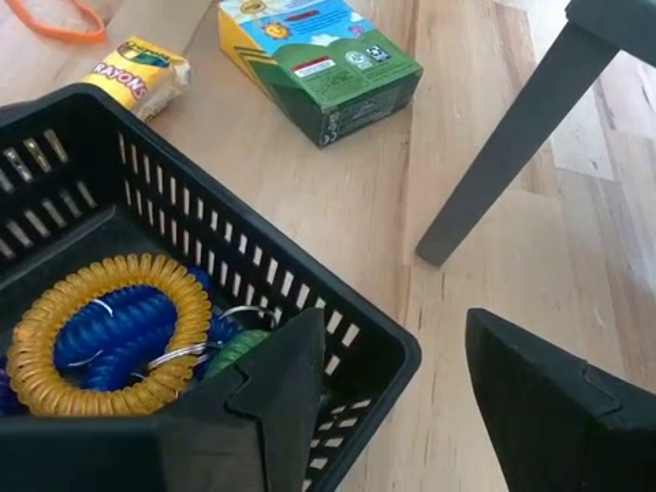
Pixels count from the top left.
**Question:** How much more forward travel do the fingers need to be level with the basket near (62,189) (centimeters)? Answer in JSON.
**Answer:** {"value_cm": 7.2}

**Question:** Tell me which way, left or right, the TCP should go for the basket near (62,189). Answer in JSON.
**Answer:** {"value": "left"}

